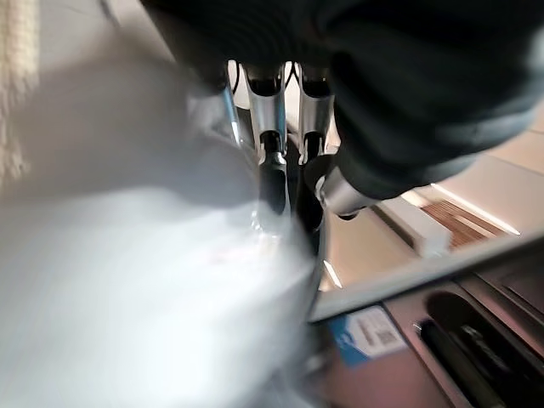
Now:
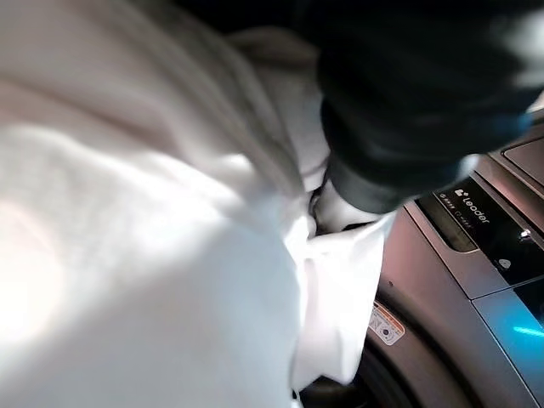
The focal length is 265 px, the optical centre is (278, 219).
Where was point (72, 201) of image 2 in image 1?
out of view
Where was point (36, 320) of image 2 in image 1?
out of view
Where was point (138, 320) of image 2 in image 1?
out of view
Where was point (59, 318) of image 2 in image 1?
out of view
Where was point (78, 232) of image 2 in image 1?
out of view
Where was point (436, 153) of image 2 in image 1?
on the gripper
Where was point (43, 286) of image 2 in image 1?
out of view
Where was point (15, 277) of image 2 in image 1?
out of view
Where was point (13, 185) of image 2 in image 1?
out of view
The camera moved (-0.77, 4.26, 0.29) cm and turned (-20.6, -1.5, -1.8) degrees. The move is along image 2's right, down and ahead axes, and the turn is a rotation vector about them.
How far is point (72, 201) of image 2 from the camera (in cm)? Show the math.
In image 1: out of view, so can't triangulate
Estimated depth ≈ 7.9 cm
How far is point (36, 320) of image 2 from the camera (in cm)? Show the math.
In image 1: out of view, so can't triangulate
Estimated depth ≈ 7.1 cm
